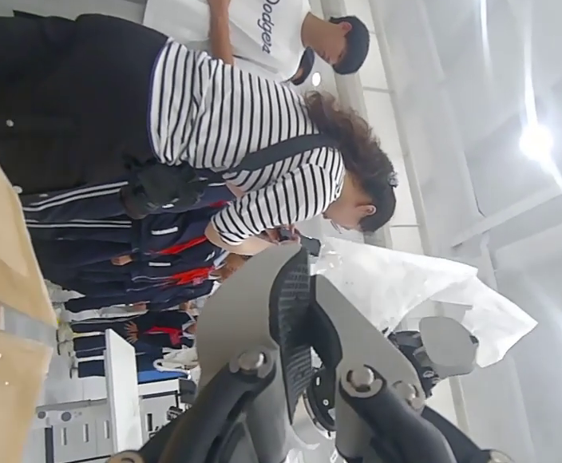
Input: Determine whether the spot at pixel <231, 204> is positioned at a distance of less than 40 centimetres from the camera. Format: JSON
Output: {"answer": false}
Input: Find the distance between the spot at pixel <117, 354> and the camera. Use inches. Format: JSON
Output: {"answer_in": 61.8}
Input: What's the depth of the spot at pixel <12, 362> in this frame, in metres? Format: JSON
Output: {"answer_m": 0.225}
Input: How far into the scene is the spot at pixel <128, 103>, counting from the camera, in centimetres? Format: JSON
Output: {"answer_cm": 75.2}
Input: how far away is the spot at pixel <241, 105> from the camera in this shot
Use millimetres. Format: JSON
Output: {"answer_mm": 811}
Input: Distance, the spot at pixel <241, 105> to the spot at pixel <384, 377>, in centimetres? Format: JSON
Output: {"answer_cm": 78.6}
